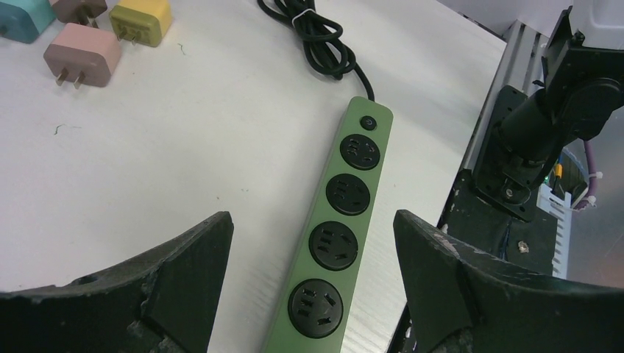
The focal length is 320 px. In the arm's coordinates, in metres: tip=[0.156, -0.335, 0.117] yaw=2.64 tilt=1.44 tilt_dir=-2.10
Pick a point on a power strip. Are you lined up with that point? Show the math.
Power strip: at (317, 294)
Going straight down, the gripper lands at: (280, 275)
Offset right in the picture ≈ 0.021 m
Offset up in the picture ≈ -0.018 m
Picture right, in the arm's axes = (cos(yaw), sin(yaw)) = (cos(2.64), sin(2.64)) = (-0.877, 0.481)
Picture up, in the arm's axes = (-sin(yaw), cos(yaw)) = (-0.481, -0.877)
Move = offset right · picture right + offset up · picture up = 0.021 · (-0.877, 0.481) + (-0.018) · (-0.481, -0.877) = (-0.010, 0.026) m
Target = tip + move = (0.156, -0.335) + (-0.010, 0.026) = (0.146, -0.309) m
Length of the move = √((-0.010)² + 0.026²) = 0.028 m
Lined up (within 0.02 m)? 0.028 ≥ 0.02, so no
